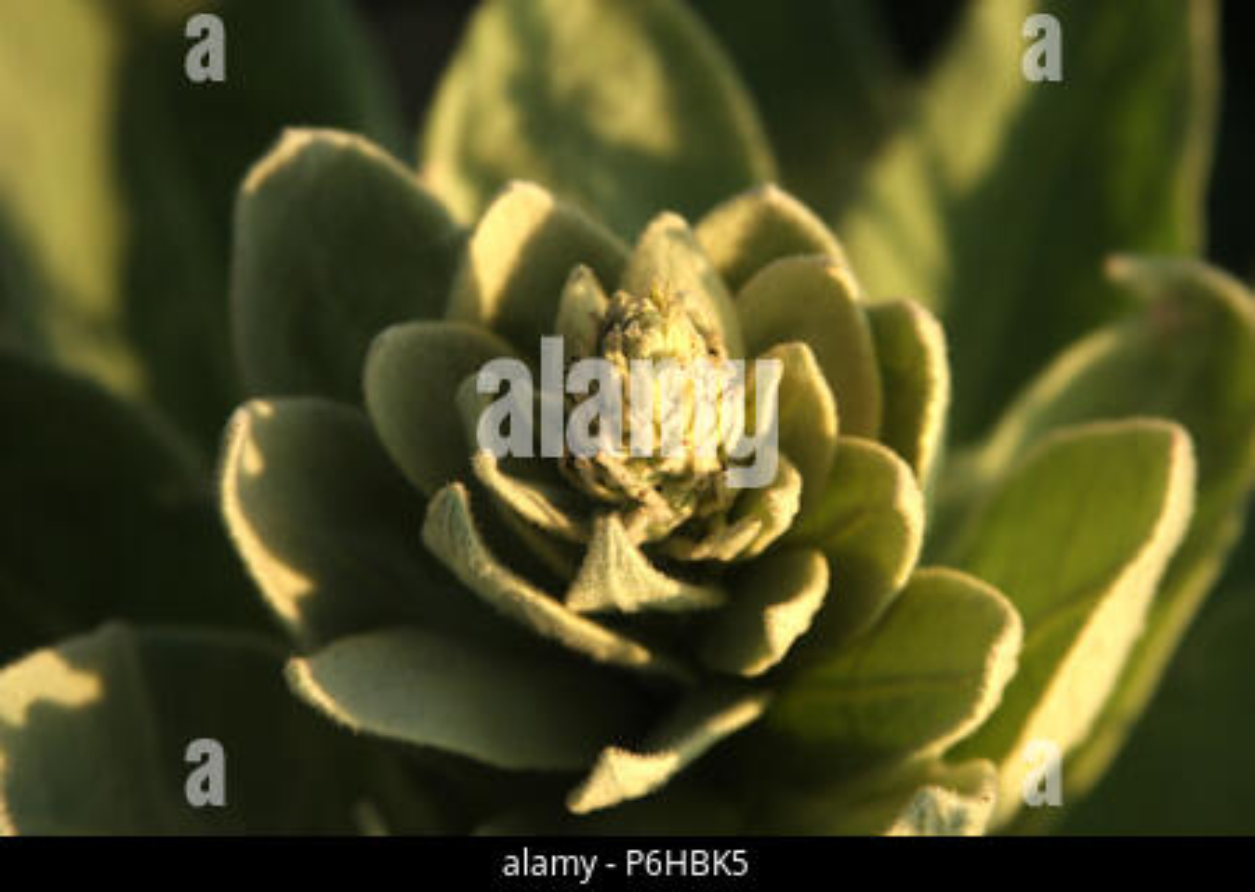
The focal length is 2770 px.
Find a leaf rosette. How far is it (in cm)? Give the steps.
Location: (614, 544)
Edge pixels: (241, 344), (1005, 678)
Size in the image = sqrt((1005 - 241)**2 + (678 - 344)**2) = 834 px
Real size ~ 14.1 cm
Distance = focal length * real size / size in the image = 2770 * 14.1 / 834 = 46.8 cm
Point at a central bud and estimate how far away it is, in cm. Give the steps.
Location: (659, 416)
Edge pixels: (659, 288), (659, 536)
Size in the image = 536 - 288 = 248 px
Real size ~ 3.8 cm
Distance = focal length * real size / size in the image = 2770 * 3.8 / 248 = 42.4 cm
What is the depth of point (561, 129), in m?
0.572
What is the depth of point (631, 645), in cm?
46.2
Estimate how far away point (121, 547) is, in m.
0.565
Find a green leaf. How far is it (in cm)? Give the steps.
Location: (1075, 575)
Edge pixels: (999, 820), (1125, 422)
Size in the image = sqrt((1125 - 999)**2 + (820 - 422)**2) = 417 px
Real size ~ 7.2 cm
Distance = focal length * real size / size in the image = 2770 * 7.2 / 417 = 47.8 cm
